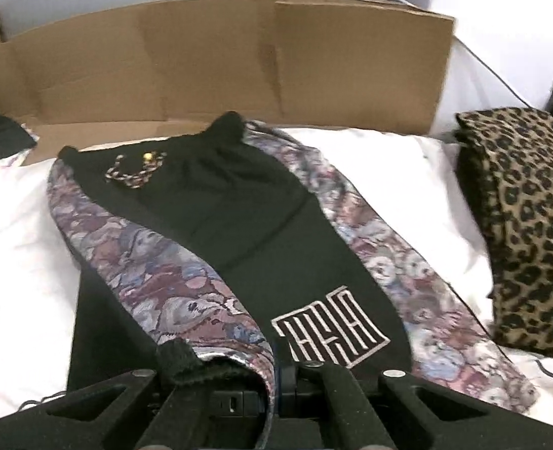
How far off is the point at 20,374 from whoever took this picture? about 0.304 meters
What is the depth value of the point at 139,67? about 0.558 meters
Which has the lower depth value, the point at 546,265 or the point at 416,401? the point at 416,401
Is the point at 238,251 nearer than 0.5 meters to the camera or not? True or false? true
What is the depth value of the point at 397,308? about 0.330 meters
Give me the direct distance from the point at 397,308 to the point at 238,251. about 0.163 meters
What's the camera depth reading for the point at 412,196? about 0.438 meters
